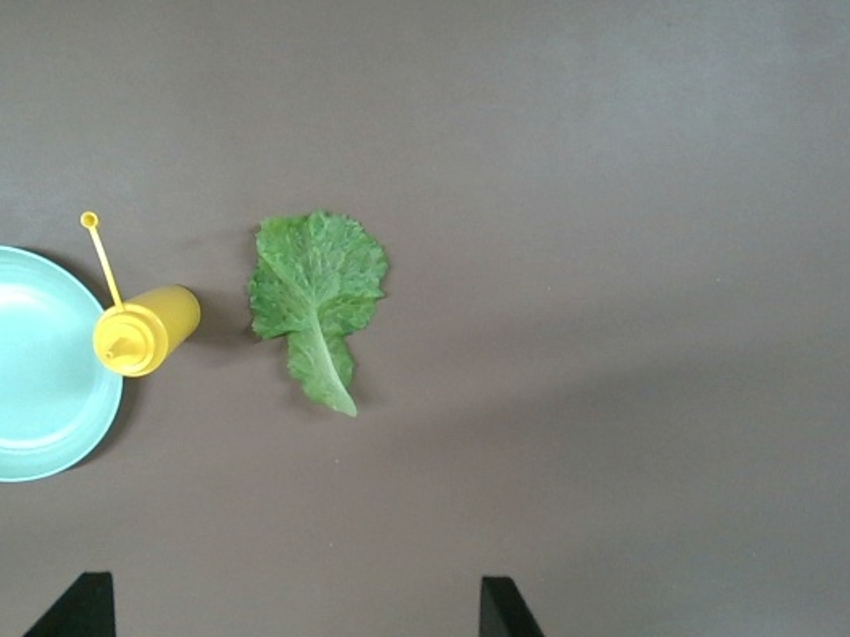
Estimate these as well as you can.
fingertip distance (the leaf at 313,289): 372mm
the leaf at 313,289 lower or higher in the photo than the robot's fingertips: higher
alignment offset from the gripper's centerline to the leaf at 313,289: 11mm to the left; 80mm up
